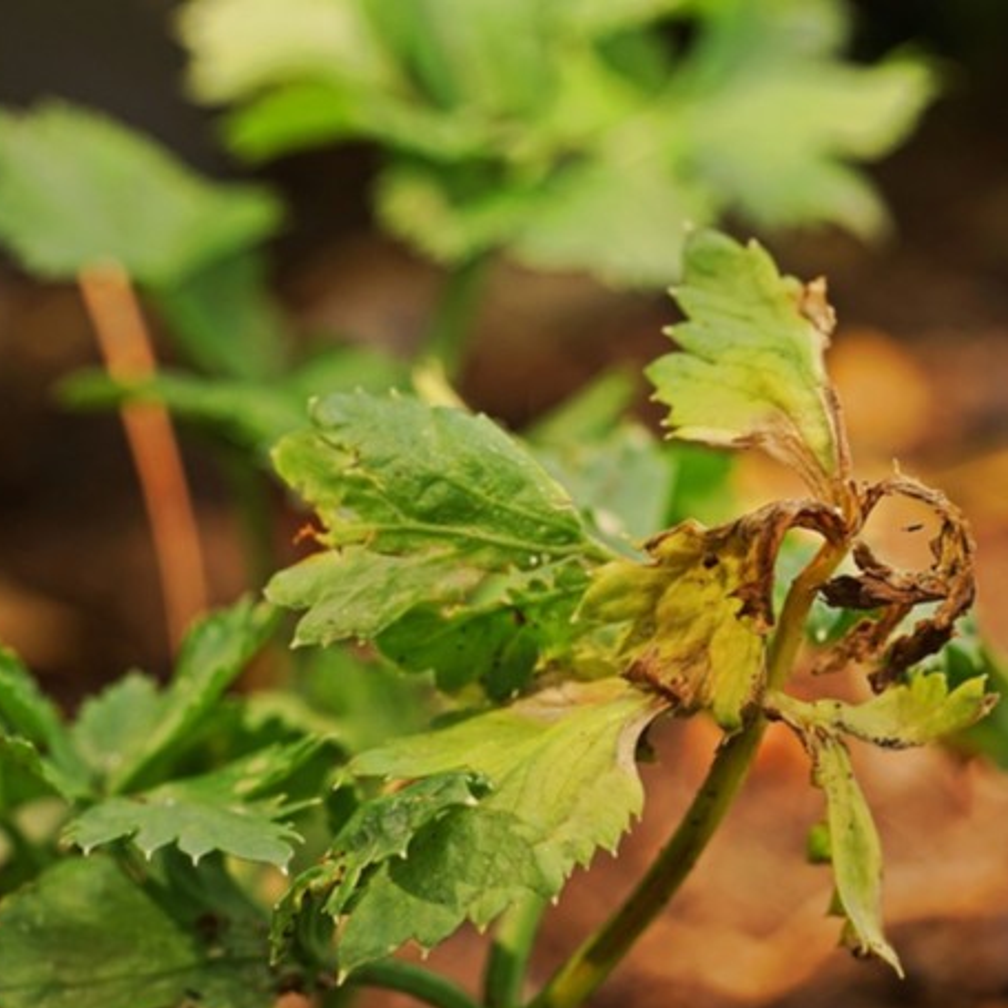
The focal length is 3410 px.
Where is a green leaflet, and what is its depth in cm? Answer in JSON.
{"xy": [492, 831], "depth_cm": 32.0}
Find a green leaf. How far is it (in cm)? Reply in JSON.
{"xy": [105, 958], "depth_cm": 34.4}
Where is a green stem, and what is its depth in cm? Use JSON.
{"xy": [630, 911], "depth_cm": 34.0}
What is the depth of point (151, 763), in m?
0.362
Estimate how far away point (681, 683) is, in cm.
32.2
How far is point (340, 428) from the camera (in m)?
0.331
